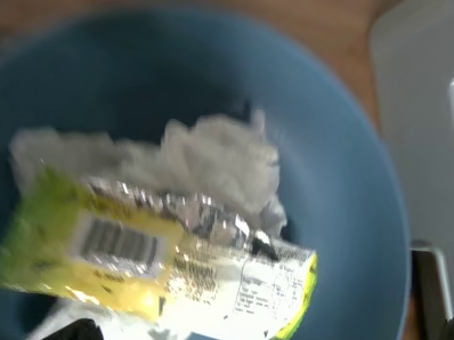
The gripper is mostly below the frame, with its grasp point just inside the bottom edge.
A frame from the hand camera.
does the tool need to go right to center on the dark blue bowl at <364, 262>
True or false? True
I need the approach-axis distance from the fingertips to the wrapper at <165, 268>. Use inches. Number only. 1.8
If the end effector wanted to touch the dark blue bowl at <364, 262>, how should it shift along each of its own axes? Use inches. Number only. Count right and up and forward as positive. [2.0, -1.5, 3.5]
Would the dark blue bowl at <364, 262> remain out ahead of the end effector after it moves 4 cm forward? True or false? True
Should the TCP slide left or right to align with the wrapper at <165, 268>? left
